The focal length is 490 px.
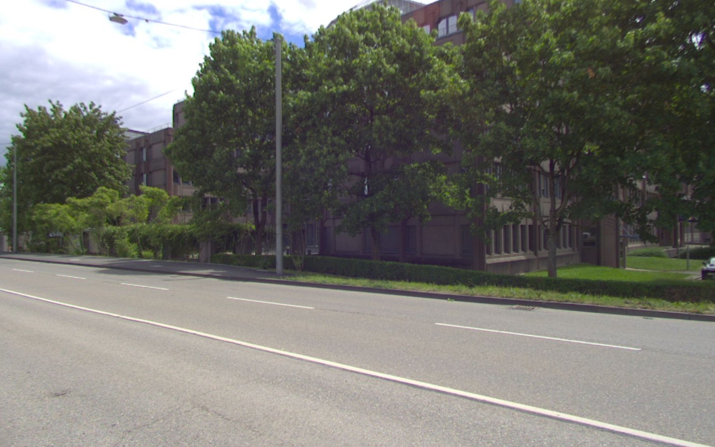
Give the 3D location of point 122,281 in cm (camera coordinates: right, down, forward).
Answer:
(-876, 210, 1774)

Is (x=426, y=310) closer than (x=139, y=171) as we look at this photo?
Yes

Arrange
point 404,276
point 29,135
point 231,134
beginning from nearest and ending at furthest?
point 404,276 < point 231,134 < point 29,135

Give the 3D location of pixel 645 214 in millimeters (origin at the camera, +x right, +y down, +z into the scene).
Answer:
(10147, -305, 17574)

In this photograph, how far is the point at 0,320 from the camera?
875 centimetres

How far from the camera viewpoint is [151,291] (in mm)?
14018

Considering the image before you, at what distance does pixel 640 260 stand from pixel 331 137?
3513 centimetres

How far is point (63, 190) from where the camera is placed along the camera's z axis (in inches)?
1713

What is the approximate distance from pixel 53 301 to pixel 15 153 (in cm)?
4131

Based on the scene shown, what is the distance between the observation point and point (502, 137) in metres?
15.7

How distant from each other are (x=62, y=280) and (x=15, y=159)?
33.7m

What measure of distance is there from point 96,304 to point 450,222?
21.2 m

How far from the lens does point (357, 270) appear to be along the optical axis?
21697 mm

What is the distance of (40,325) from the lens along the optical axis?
26.4 feet

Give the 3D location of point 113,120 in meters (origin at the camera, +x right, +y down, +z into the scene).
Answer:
(-24.25, -9.93, 47.37)

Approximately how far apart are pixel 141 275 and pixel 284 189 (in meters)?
7.27

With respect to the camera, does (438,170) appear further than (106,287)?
Yes

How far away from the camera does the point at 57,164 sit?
4376 cm

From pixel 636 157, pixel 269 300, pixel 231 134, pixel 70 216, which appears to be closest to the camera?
pixel 269 300

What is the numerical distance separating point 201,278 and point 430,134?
457 inches

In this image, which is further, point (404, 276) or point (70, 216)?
point (70, 216)

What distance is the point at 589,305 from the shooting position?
9.99m

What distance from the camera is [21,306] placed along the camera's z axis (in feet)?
34.8
